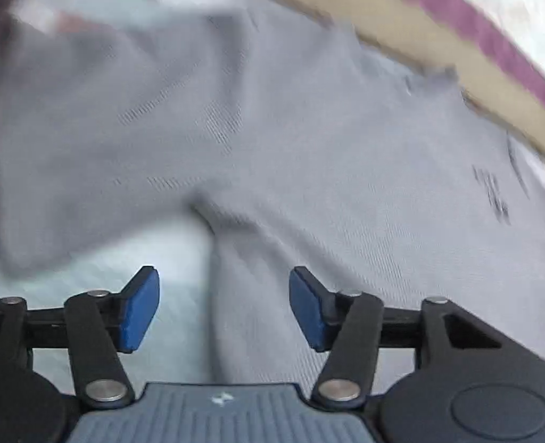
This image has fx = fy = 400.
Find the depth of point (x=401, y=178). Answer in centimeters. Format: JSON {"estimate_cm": 37.6}
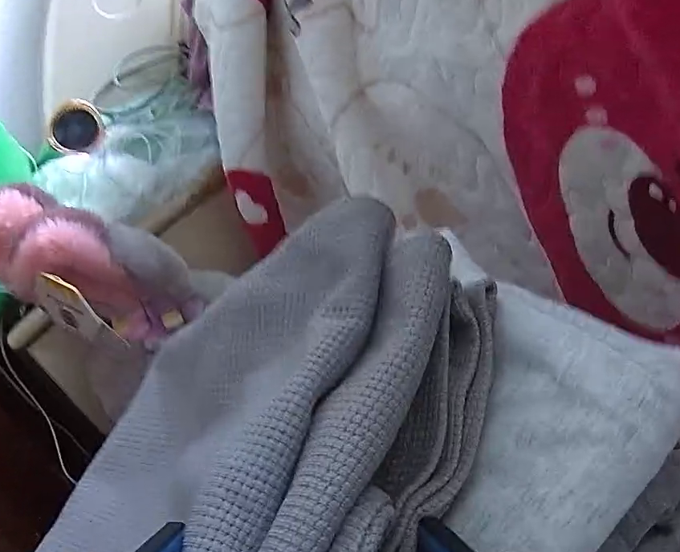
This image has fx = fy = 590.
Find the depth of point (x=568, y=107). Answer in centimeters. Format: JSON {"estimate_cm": 27.3}
